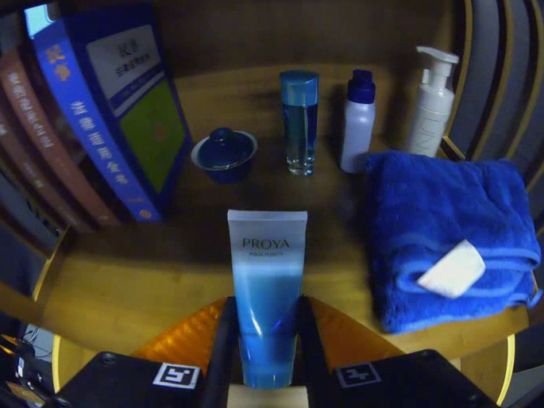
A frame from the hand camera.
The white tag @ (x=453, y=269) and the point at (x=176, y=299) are 9 inches apart.
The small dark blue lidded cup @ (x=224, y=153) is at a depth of 11 inches.
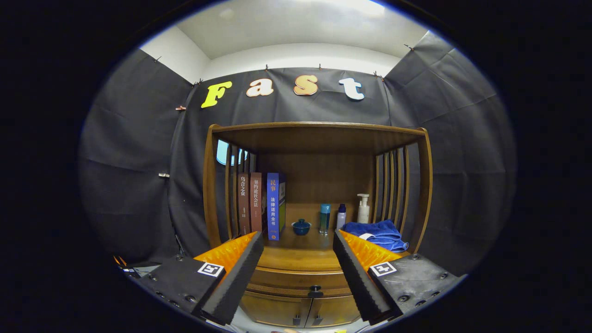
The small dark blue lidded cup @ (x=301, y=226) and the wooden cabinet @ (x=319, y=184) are 9 inches apart.
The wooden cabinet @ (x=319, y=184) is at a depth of 26 inches.
